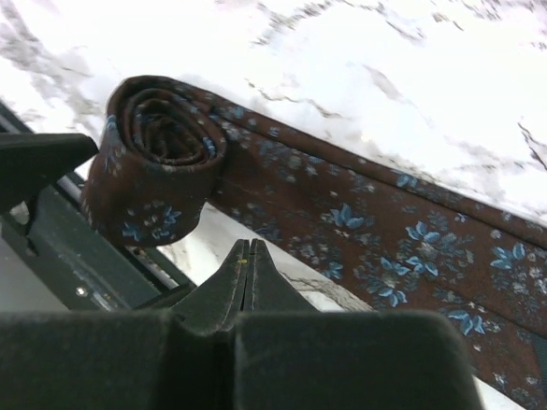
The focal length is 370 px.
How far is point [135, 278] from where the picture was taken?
Approx. 304 mm

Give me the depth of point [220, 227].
Approx. 236 mm

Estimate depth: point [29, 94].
Approx. 294 mm

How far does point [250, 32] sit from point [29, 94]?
Approx. 220 mm

